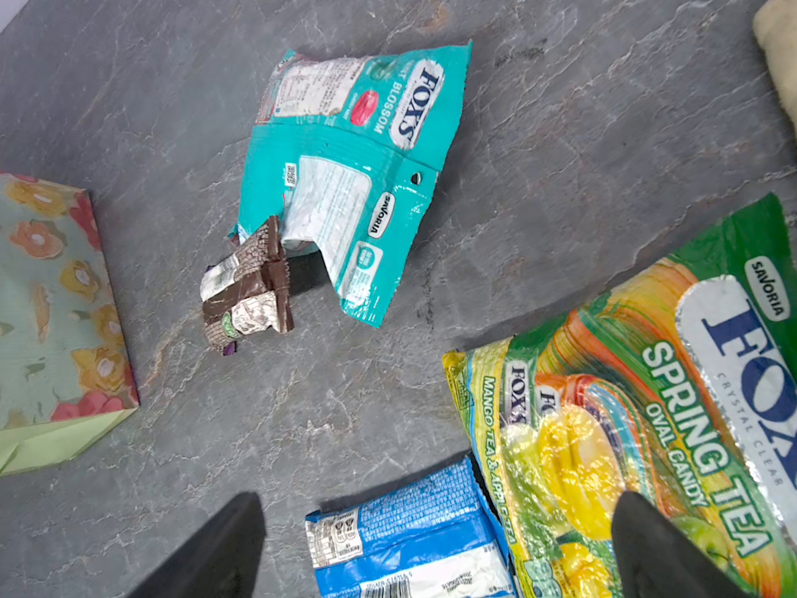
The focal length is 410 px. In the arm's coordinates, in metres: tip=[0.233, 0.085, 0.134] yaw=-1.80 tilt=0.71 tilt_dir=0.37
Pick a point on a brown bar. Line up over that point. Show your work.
Brown bar: at (250, 290)
Spot straight below the gripper: (524, 427)
Error right in the picture ~ -0.142 m
Error up in the picture ~ 0.059 m
Picture right, in the arm's axes = (cos(yaw), sin(yaw)) = (cos(-1.80), sin(-1.80)) = (-0.227, -0.974)
Picture up, in the arm's axes = (-sin(yaw), cos(yaw)) = (0.974, -0.227)
Move = error right * picture right + error up * picture up = -0.142 * (-0.227, -0.974) + 0.059 * (0.974, -0.227) = (0.090, 0.125) m
New position = tip + move = (0.233, 0.085) + (0.090, 0.125) = (0.323, 0.210) m
Length of the move = sqrt(0.090**2 + 0.125**2) = 0.154 m
Lined up to begin with (within 0.02 m)? 0.154 >= 0.02, so no
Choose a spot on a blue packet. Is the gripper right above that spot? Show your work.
Blue packet: at (409, 556)
Spot straight below the gripper: (524, 427)
Error right in the picture ~ -0.064 m
Error up in the picture ~ -0.069 m
Picture right, in the arm's axes = (cos(yaw), sin(yaw)) = (cos(-1.80), sin(-1.80)) = (-0.227, -0.974)
Picture up, in the arm's axes = (-sin(yaw), cos(yaw)) = (0.974, -0.227)
Move = error right * picture right + error up * picture up = -0.064 * (-0.227, -0.974) + (-0.069) * (0.974, -0.227) = (-0.053, 0.078) m
New position = tip + move = (0.233, 0.085) + (-0.053, 0.078) = (0.180, 0.163) m
Length of the move = sqrt((-0.053)**2 + 0.078**2) = 0.094 m
Lined up (within 0.02 m)? 0.094 >= 0.02, so no
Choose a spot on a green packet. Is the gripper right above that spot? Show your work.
Green packet: at (701, 423)
Spot straight below the gripper: (524, 427)
Error right in the picture ~ 0.064 m
Error up in the picture ~ 0.007 m
Picture right, in the arm's axes = (cos(yaw), sin(yaw)) = (cos(-1.80), sin(-1.80)) = (-0.227, -0.974)
Picture up, in the arm's axes = (-sin(yaw), cos(yaw)) = (0.974, -0.227)
Move = error right * picture right + error up * picture up = 0.064 * (-0.227, -0.974) + 0.007 * (0.974, -0.227) = (-0.008, -0.064) m
New position = tip + move = (0.233, 0.085) + (-0.008, -0.064) = (0.225, 0.021) m
Length of the move = sqrt((-0.008)**2 + (-0.064)**2) = 0.064 m
Lined up (within 0.02 m)? 0.064 >= 0.02, so no
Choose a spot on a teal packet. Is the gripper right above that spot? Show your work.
Teal packet: at (351, 169)
Spot straight below the gripper: (524, 427)
Error right in the picture ~ -0.073 m
Error up in the picture ~ 0.109 m
Picture right, in the arm's axes = (cos(yaw), sin(yaw)) = (cos(-1.80), sin(-1.80)) = (-0.227, -0.974)
Picture up, in the arm's axes = (-sin(yaw), cos(yaw)) = (0.974, -0.227)
Move = error right * picture right + error up * picture up = -0.073 * (-0.227, -0.974) + 0.109 * (0.974, -0.227) = (0.123, 0.046) m
New position = tip + move = (0.233, 0.085) + (0.123, 0.046) = (0.356, 0.131) m
Length of the move = sqrt(0.123**2 + 0.046**2) = 0.131 m
Lined up (within 0.02 m)? 0.131 >= 0.02, so no
